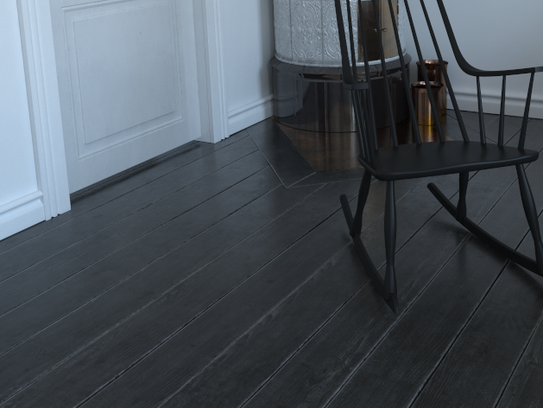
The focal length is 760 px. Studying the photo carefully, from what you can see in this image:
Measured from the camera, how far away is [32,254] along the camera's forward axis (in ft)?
8.88

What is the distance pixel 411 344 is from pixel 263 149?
1763 millimetres

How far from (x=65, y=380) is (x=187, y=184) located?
1354 mm

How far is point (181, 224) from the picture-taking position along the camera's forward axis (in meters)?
2.88

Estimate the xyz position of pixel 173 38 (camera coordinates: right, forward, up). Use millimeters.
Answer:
(-459, 3513, 768)

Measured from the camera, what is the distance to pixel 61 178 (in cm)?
299

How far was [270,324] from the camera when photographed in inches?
86.6

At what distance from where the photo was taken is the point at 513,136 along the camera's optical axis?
366 centimetres

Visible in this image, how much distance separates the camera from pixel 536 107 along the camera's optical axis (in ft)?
12.8

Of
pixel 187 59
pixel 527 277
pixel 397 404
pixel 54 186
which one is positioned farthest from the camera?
pixel 187 59

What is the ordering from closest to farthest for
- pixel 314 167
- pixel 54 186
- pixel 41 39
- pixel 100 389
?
pixel 100 389
pixel 41 39
pixel 54 186
pixel 314 167

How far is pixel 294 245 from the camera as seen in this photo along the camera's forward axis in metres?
2.66

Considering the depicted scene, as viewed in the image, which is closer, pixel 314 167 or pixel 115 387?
pixel 115 387

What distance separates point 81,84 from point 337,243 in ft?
4.09

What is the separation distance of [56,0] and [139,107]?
2.17 ft

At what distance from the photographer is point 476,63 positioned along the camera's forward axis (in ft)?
13.1

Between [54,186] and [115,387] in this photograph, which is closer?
[115,387]

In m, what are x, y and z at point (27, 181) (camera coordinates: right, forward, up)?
(-0.90, 2.90, 0.09)

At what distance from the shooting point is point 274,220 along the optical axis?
286cm

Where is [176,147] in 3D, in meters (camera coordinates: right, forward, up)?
(-0.45, 3.67, 0.27)

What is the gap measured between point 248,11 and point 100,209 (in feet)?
4.60

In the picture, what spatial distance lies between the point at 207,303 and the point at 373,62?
6.14 feet

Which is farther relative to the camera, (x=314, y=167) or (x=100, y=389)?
(x=314, y=167)
